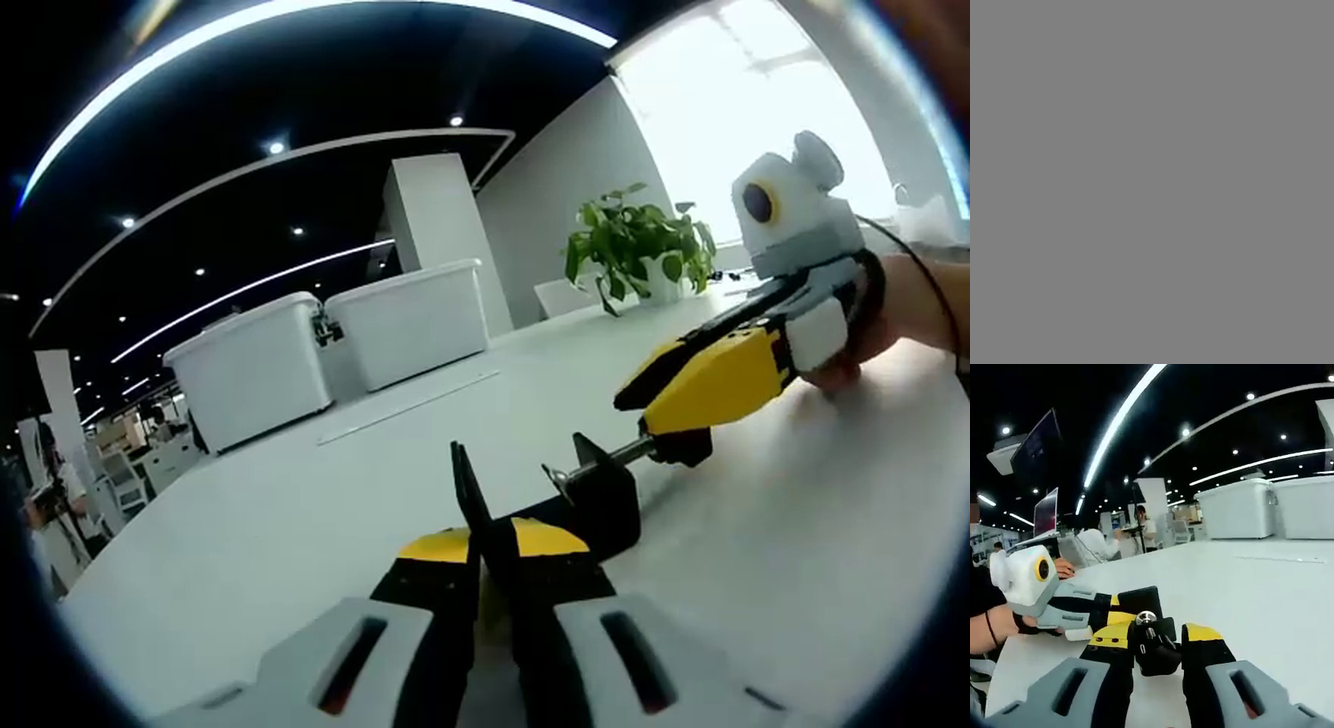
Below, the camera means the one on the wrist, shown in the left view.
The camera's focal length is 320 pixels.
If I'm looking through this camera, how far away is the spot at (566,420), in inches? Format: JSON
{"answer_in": 10.1}
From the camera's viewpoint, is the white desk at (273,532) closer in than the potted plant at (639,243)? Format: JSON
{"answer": true}
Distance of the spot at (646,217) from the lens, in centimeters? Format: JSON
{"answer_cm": 65.3}
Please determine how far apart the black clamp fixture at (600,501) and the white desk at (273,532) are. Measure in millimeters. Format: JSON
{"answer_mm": 236}
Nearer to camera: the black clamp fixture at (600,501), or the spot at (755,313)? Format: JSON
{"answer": "black clamp fixture at (600,501)"}
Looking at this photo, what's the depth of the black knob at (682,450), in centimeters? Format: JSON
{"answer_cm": 11.1}
